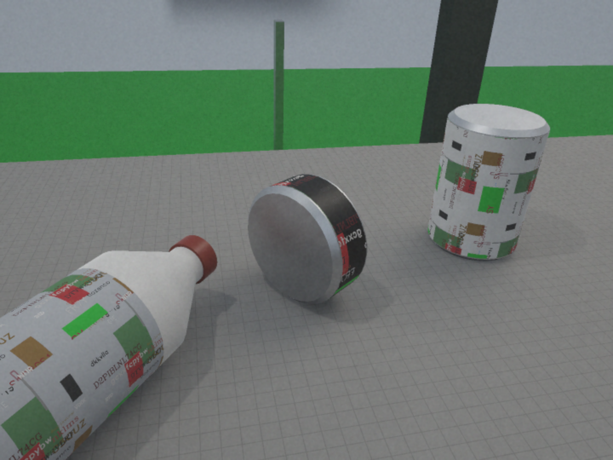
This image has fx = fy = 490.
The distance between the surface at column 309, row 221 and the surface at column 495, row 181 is 0.15 meters.
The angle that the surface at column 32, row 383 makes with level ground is 42°.
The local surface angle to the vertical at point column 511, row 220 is 0°.
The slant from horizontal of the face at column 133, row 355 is 77°.
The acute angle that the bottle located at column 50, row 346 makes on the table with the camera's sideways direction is 65°.
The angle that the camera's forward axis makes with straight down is 60°.
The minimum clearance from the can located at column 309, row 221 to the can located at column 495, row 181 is 0.10 meters.
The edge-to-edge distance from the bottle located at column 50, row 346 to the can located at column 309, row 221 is 0.03 meters.
